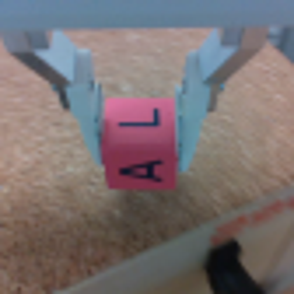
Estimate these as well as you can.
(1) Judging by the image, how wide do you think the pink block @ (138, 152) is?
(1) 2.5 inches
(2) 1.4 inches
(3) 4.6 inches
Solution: (2) 1.4 inches
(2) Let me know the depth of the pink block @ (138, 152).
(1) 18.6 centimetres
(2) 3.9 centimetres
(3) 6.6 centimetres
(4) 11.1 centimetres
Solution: (1) 18.6 centimetres
